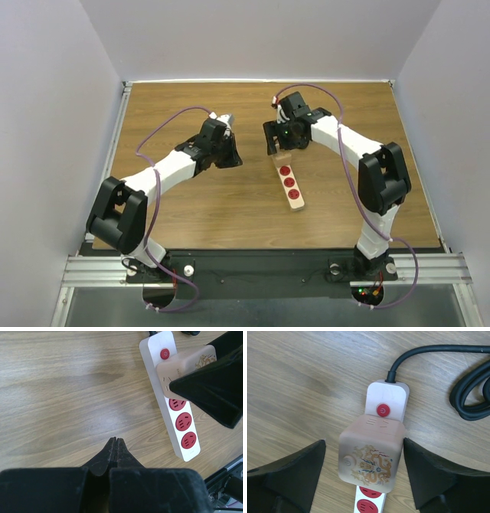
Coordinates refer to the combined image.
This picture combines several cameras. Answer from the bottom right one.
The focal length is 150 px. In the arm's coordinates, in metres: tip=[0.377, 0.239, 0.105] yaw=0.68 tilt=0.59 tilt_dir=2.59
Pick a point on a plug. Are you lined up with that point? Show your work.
Plug: pixel (370, 458)
Where the gripper would land: (364, 442)
Offset right in the picture ≈ 0.010 m
Offset up in the picture ≈ -0.005 m
Picture right, in the arm's axes = (cos(yaw), sin(yaw)) = (cos(0.68), sin(0.68)) = (0.778, 0.629)
Picture up, in the arm's axes = (-sin(yaw), cos(yaw)) = (-0.629, 0.778)
Move = offset right × picture right + offset up × picture up = 0.010 × (0.778, 0.629) + (-0.005) × (-0.629, 0.778) = (0.011, 0.002) m
Goal = tip + move = (0.377, 0.239) + (0.011, 0.002) = (0.388, 0.241) m
Length of the move = √(0.011² + 0.002²) = 0.011 m
Lined up (within 0.02 m)? 0.011 < 0.02, so yes
